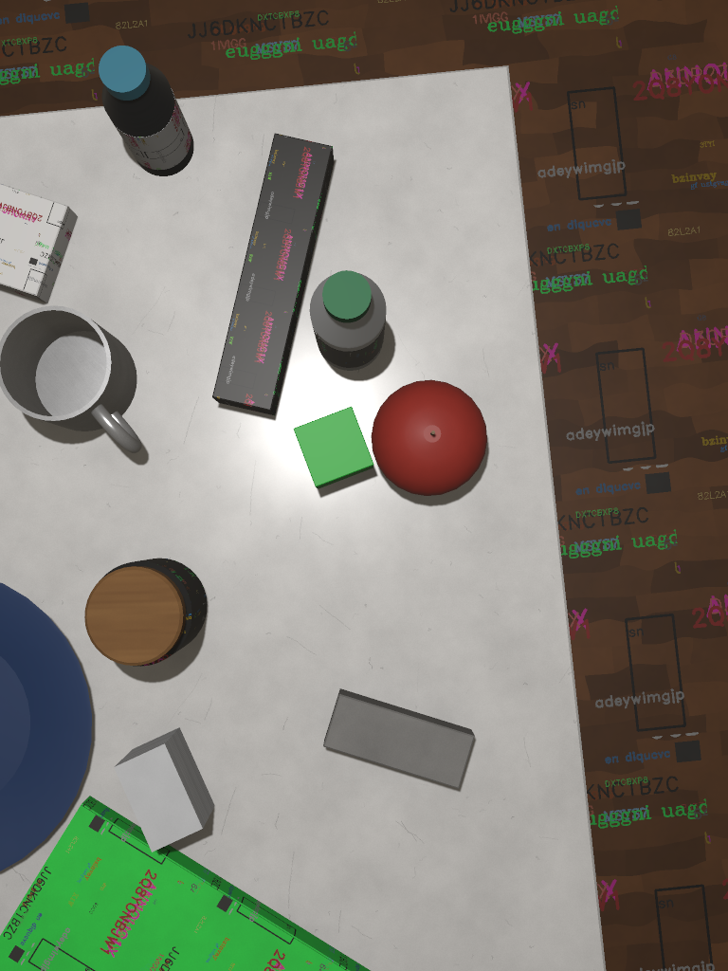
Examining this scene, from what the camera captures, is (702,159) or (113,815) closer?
(113,815)

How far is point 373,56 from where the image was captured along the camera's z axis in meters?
1.497

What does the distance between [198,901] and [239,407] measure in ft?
1.178

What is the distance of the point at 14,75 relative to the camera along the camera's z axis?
1496 millimetres

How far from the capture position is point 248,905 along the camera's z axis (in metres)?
0.765

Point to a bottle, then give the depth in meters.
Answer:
(348, 320), 0.653 meters

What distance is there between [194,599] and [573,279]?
0.932 m

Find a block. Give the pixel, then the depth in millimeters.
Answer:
[399,738], 761 millimeters

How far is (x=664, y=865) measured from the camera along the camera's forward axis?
145.5 cm

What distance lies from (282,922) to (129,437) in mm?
367

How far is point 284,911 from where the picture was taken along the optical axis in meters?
0.783

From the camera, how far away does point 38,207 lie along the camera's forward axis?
77.3 centimetres

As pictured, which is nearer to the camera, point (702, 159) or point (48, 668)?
point (48, 668)

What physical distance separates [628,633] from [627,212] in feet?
1.931

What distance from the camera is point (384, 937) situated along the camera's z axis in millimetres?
782

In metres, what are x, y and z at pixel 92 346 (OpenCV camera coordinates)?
(-0.204, -0.104, 0.795)

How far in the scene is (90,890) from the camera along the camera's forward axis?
0.761 m

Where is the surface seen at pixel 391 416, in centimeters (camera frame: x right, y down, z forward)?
(1.9, -4.7, 73.1)

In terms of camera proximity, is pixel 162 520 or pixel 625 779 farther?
pixel 625 779
